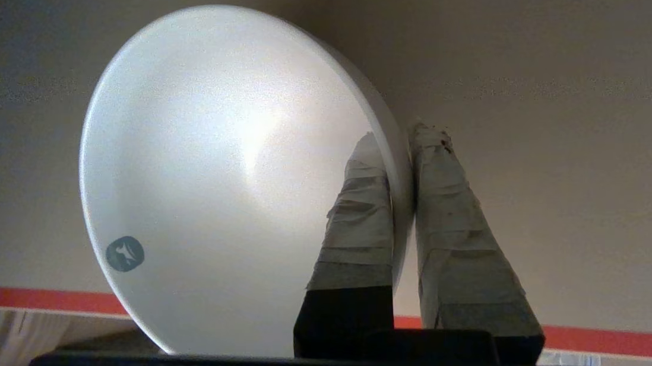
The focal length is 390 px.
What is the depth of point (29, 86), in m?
0.222
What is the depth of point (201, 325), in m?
0.141
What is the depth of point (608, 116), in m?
0.189
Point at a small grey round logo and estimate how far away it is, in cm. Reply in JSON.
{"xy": [126, 255], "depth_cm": 14.3}
